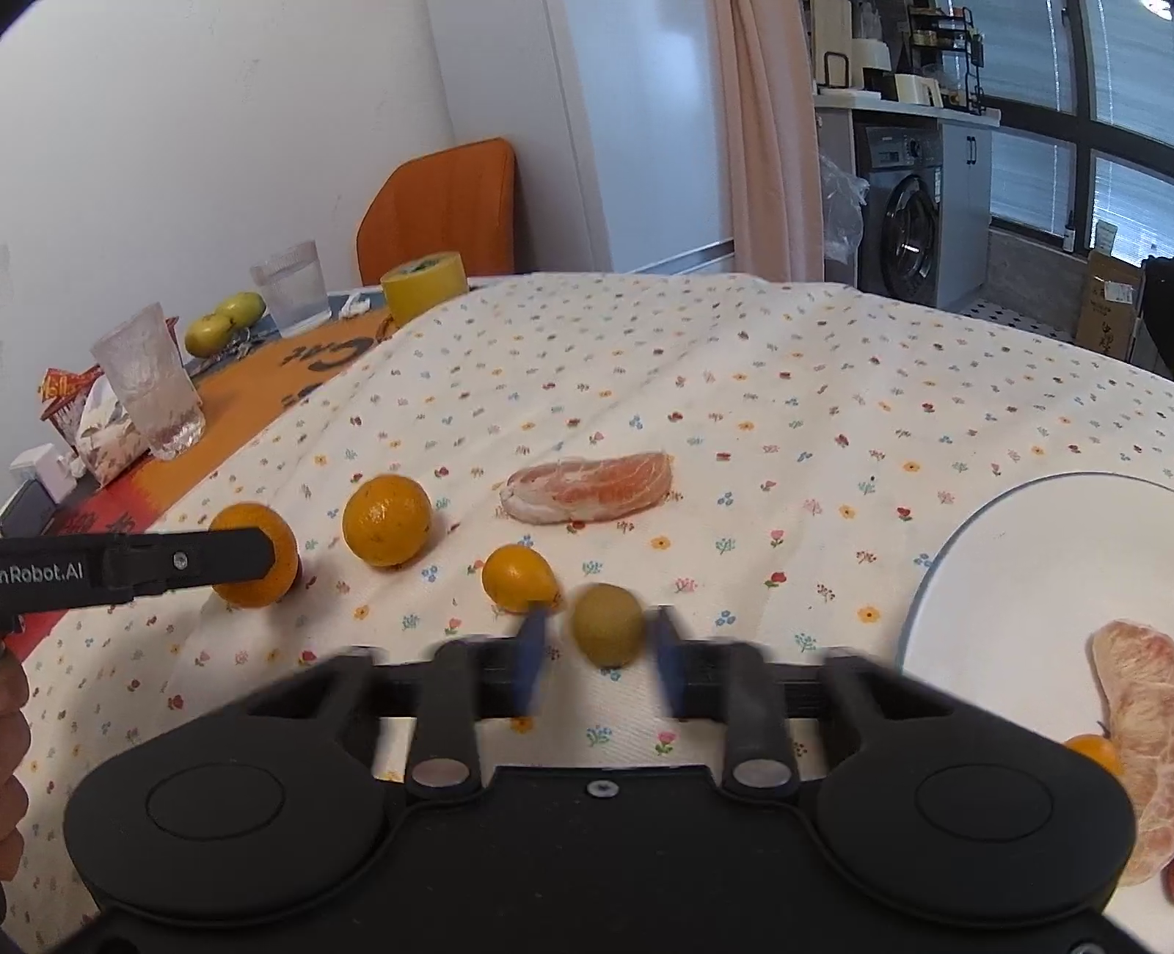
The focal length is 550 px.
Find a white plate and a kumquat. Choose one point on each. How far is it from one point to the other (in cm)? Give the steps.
White plate: pixel (1028, 573), depth: about 13.6 cm
Kumquat: pixel (518, 577), depth: about 18.6 cm
Offset across the image: about 16.7 cm
Depth offset = 18.6 - 13.6 = 5.0 cm
Total distance = sqrt(offset across the image^2 + depth offset^2) = sqrt(16.7^2 + 5.0^2) = 17.4 cm
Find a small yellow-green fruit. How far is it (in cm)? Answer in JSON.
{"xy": [607, 624], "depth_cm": 13.7}
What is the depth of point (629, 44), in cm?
72.0
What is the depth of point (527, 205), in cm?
99.7
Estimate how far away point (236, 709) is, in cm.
6.1
